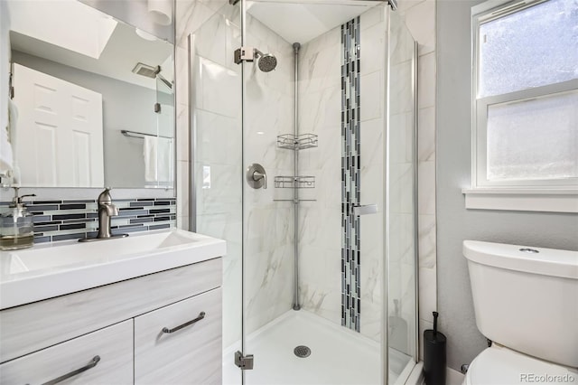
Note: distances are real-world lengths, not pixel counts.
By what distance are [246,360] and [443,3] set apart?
2102mm

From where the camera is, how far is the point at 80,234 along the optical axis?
3.29 feet

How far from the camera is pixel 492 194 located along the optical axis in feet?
4.01

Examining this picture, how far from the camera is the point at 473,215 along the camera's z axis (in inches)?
50.6

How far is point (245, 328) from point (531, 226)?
1.41 m

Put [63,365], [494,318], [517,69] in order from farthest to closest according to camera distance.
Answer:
[517,69]
[494,318]
[63,365]

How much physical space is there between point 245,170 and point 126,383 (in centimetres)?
87

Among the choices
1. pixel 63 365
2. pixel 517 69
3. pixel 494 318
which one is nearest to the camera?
pixel 63 365

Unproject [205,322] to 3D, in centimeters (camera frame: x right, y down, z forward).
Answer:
(-29, 45, 87)

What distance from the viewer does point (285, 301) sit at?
1535 millimetres

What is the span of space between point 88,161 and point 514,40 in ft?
6.75

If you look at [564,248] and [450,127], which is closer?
[564,248]

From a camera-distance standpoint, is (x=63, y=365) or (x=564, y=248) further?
(x=564, y=248)

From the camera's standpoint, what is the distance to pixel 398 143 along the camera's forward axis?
4.17 ft

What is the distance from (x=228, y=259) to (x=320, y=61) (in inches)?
46.0

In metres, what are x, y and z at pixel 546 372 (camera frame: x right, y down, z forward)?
(0.89, 0.62, 0.87)

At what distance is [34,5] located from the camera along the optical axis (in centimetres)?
93

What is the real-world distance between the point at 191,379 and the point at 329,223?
989 mm

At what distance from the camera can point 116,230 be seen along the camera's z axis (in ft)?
3.57

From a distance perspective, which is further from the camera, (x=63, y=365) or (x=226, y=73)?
(x=226, y=73)

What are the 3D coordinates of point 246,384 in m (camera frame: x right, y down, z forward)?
(-0.20, 0.89, 1.16)

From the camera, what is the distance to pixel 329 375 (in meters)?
1.33

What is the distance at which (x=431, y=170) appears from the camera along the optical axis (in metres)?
1.41
